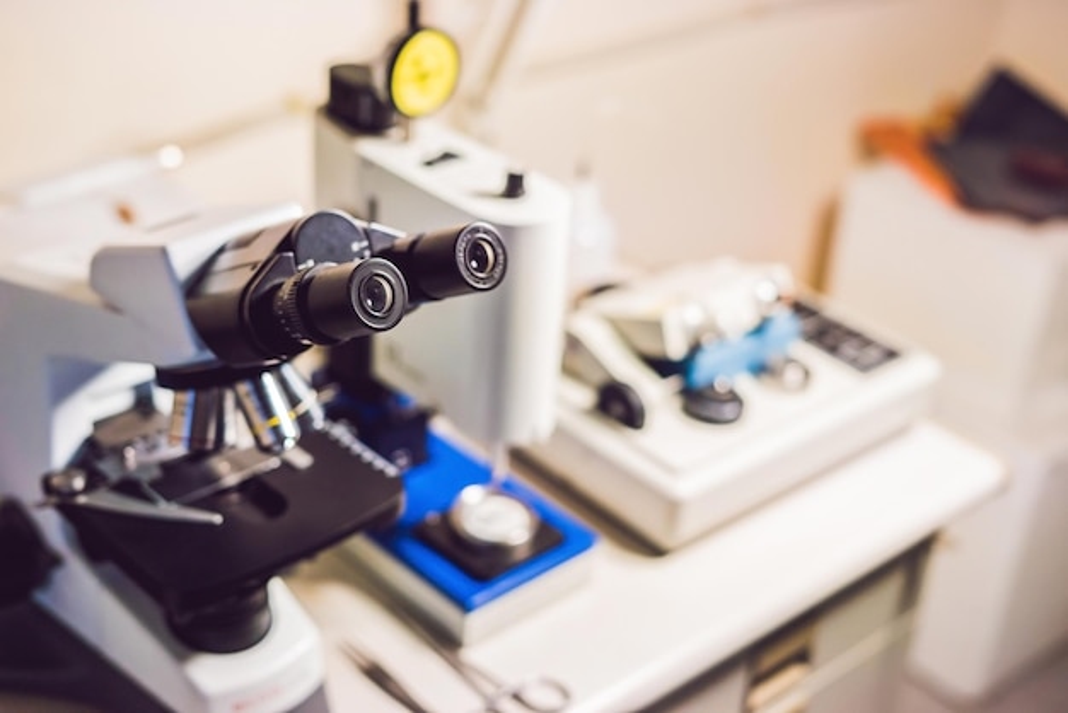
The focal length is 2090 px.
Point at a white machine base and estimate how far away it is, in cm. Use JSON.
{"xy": [731, 456], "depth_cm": 141.9}
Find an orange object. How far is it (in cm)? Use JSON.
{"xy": [908, 154], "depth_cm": 197.4}
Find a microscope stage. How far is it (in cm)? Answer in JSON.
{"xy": [248, 524], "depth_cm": 121.4}
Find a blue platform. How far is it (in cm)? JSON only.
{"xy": [439, 498], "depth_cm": 138.5}
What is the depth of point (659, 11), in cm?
176.3
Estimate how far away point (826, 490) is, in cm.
148.4
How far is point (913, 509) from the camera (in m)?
1.47
